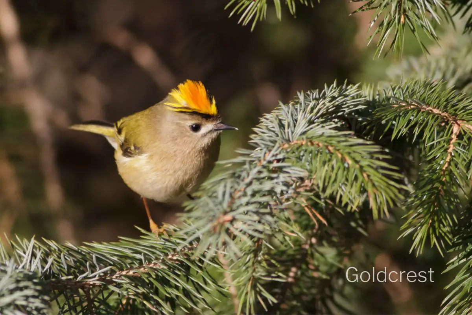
Ignore everything else; how wide is the goldcrest bird (meters)? Return JSON.
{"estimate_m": 0.043}

depth from camera for the goldcrest bird
(in meters) Return JSON.
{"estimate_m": 0.299}

